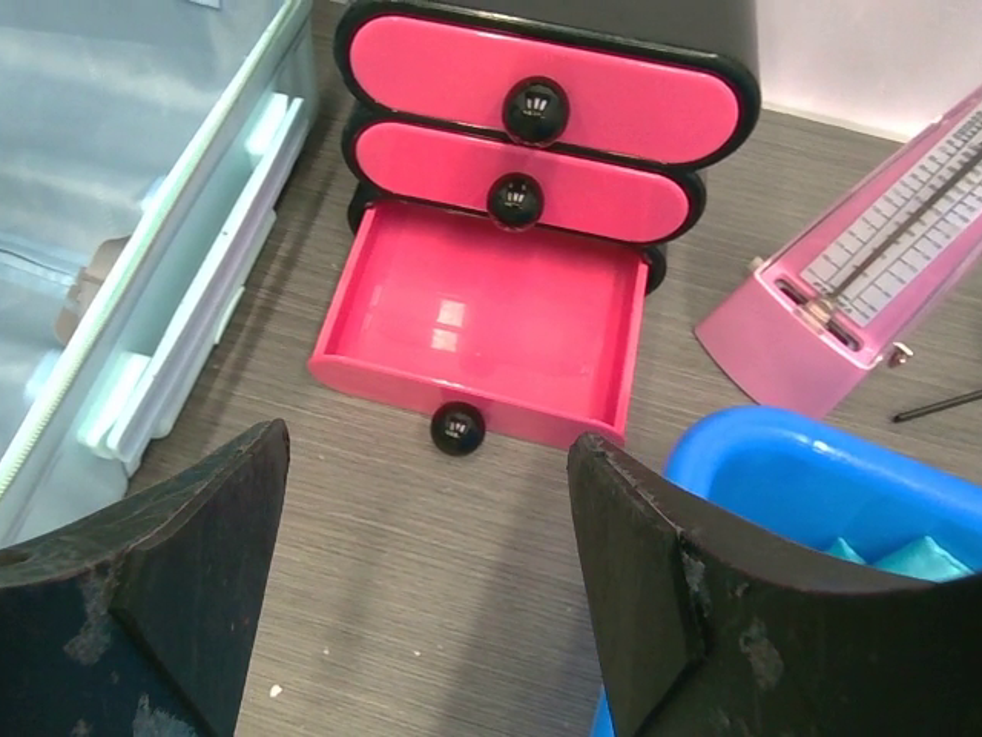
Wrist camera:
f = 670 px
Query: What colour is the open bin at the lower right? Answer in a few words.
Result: Bright blue
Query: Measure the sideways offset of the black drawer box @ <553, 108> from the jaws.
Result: Just about 5.3 centimetres to the right.
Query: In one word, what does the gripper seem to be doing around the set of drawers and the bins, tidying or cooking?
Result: Tidying
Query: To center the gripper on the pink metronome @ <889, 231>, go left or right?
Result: Right!
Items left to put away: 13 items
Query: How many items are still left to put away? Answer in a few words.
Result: 13 items
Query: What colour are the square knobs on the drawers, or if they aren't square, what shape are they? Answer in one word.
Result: Round
